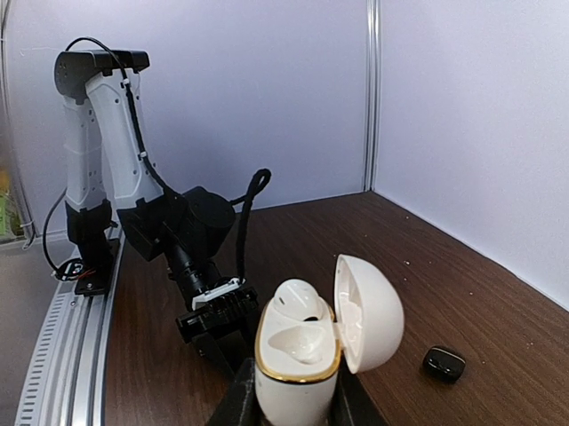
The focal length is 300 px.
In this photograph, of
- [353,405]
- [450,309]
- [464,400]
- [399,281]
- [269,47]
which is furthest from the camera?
[269,47]

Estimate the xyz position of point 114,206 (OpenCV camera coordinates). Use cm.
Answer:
(-41.3, -1.1, 63.3)

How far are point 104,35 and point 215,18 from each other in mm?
269

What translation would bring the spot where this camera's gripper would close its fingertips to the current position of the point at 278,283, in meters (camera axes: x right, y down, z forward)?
(-0.018, 0.066, 0.401)

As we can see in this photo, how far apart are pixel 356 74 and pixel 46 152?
86.4 cm

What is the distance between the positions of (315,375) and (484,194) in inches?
25.33

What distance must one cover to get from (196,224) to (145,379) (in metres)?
0.206

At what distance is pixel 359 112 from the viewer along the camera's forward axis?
859 mm

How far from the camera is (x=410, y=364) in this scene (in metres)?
0.326

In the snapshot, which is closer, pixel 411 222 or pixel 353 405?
pixel 353 405

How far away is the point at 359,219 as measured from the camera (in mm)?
721

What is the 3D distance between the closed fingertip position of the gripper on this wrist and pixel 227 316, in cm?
19.7

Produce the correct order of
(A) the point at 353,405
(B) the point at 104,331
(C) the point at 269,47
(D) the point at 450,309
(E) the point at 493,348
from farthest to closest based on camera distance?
(C) the point at 269,47, (D) the point at 450,309, (B) the point at 104,331, (E) the point at 493,348, (A) the point at 353,405

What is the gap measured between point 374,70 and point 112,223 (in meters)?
0.837

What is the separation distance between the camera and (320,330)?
81 millimetres

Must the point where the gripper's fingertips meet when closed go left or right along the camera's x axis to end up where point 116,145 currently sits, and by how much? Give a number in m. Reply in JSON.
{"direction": "left", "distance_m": 0.211}

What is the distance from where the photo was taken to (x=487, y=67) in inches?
18.87

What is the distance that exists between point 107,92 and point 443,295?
0.573 m

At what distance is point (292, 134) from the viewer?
2.637 feet

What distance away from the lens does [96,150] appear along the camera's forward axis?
40.1 centimetres

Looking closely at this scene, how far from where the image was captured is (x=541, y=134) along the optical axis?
402mm

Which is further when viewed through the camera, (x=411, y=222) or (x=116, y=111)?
(x=411, y=222)

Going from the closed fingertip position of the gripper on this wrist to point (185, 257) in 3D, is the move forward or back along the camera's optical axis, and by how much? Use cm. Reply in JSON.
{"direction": "forward", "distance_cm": 26.0}

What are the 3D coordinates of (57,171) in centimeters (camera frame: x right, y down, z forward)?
(-57.2, -9.7, 58.9)

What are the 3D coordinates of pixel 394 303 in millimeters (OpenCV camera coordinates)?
(30, 27, 80)

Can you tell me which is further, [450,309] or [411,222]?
[411,222]

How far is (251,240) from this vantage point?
62.7 cm
